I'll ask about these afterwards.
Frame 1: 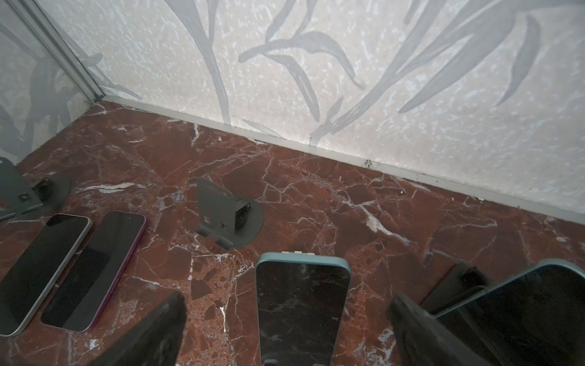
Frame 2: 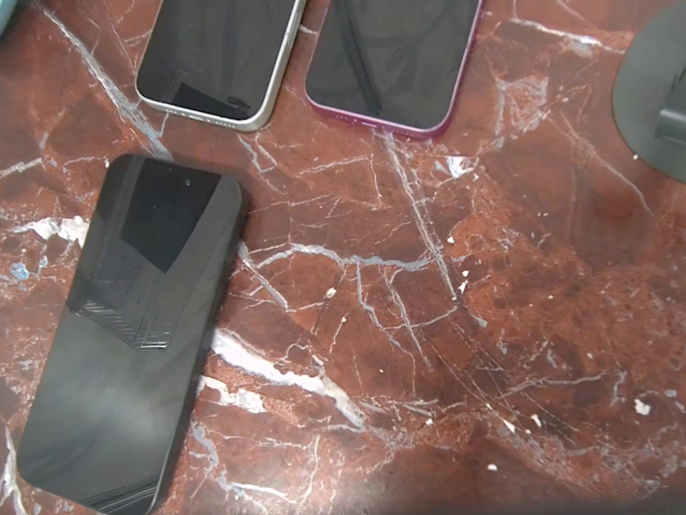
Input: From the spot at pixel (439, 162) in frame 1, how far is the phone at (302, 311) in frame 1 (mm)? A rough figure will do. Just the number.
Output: 354
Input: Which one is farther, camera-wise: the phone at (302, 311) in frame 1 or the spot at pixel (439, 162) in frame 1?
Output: spot at pixel (439, 162) in frame 1
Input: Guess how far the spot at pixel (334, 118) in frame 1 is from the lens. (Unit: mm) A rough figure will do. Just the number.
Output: 377
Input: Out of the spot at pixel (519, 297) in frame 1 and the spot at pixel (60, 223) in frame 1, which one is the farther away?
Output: spot at pixel (60, 223) in frame 1
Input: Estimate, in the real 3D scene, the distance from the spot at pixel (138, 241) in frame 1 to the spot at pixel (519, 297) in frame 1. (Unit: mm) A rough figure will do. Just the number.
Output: 431
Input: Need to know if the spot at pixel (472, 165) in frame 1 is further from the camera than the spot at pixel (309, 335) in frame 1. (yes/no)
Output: Yes.
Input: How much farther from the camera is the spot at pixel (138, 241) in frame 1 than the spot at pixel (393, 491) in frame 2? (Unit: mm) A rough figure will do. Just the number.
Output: 148
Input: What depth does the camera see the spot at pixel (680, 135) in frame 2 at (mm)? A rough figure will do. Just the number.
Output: 141
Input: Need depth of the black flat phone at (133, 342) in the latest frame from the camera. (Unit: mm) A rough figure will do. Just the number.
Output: 198
